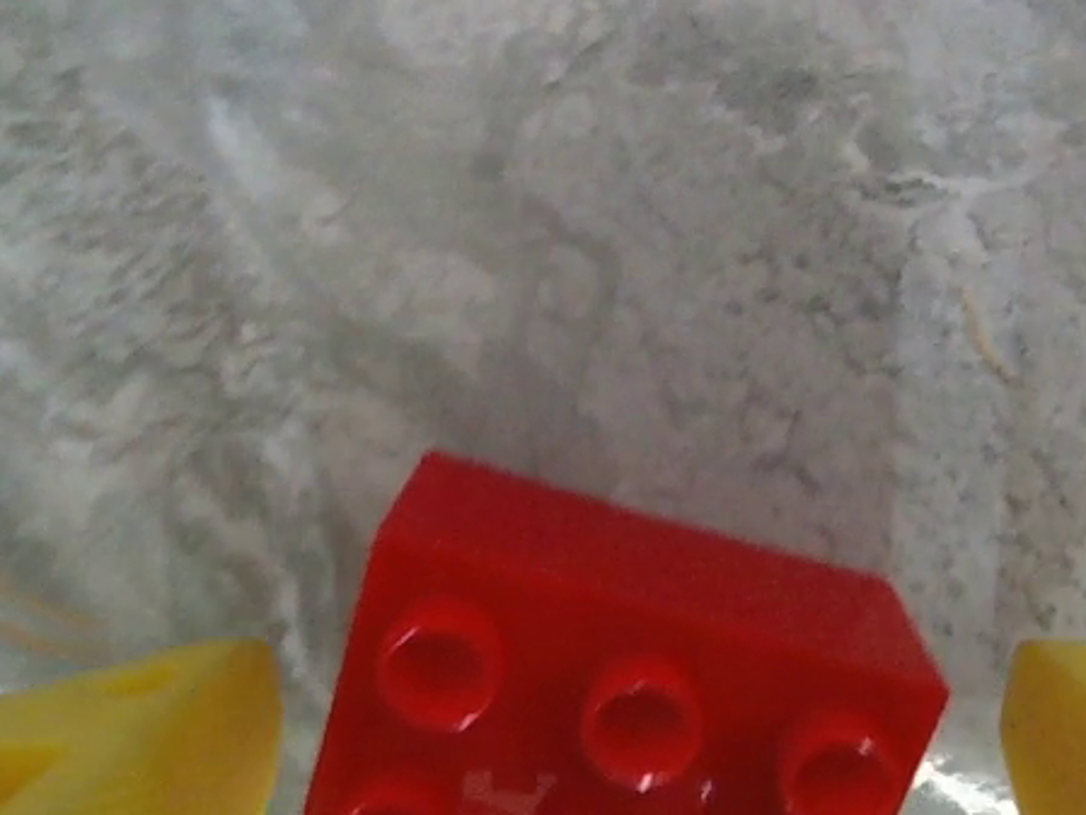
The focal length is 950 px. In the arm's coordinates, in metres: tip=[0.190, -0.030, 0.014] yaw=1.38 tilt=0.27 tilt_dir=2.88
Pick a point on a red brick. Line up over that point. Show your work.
Red brick: at (615, 712)
Spot straight below the gripper: (639, 694)
Error right in the image ≈ -0.002 m
Error up in the image ≈ 0.010 m
Image right, in the arm's axes = (cos(yaw), sin(yaw)) = (cos(1.38), sin(1.38)) = (0.190, 0.982)
Image up, in the arm's axes = (-sin(yaw), cos(yaw)) = (-0.982, 0.190)
Move = error right × image right + error up × image up = -0.002 × (0.190, 0.982) + 0.010 × (-0.982, 0.190) = (-0.010, 0.000) m
Target = tip + move = (0.190, -0.030) + (-0.010, 0.000) = (0.180, -0.030) m
Length of the move = √((-0.010)² + 0.000²) = 0.010 m
Lined up before moving (within 0.02 m)? 0.010 < 0.02, so yes
